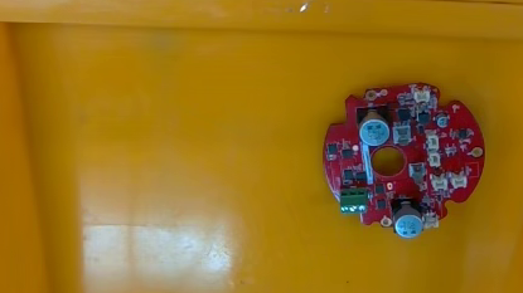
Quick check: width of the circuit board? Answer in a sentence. For the circuit board, the width is 86 millimeters.
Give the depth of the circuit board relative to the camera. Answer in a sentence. Along the camera's viewing axis, the circuit board is 289 millimeters out.
